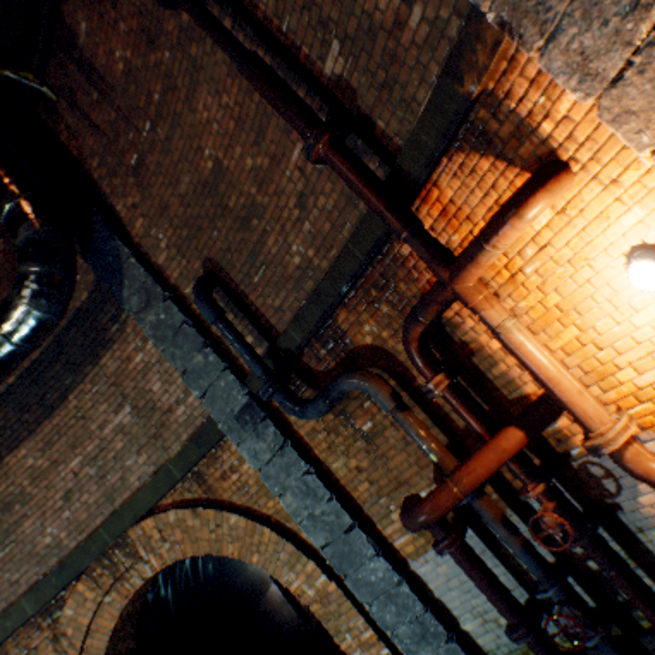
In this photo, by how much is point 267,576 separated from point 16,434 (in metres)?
8.91

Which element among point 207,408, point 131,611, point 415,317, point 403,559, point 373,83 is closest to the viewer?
point 373,83

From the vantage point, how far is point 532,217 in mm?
3358

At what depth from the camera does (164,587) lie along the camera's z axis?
10510 mm

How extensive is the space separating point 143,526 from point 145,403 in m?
1.62

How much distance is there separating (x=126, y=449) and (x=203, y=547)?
168 centimetres

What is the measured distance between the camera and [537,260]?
3886 mm

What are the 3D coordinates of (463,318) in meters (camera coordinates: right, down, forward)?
(1.16, -0.08, 4.68)

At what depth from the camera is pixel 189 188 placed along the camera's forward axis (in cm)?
630

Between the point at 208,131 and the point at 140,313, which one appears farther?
the point at 140,313

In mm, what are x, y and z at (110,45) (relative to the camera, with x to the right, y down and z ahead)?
(-2476, -3227, 6224)

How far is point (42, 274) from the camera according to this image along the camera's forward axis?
6.22 m

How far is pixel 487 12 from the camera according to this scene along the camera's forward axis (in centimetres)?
291

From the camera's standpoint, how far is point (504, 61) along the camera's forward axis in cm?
321

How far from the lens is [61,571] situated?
758cm

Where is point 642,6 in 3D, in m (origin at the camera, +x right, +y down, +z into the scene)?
(1.34, -1.37, 2.29)

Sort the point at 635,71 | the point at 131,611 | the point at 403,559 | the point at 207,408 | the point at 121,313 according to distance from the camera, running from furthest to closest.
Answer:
the point at 131,611, the point at 121,313, the point at 207,408, the point at 403,559, the point at 635,71

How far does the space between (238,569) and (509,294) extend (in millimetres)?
11872

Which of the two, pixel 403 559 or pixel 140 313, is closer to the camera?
pixel 403 559

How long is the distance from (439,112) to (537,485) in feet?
9.89

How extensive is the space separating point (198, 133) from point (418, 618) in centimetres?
576

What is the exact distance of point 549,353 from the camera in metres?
3.89
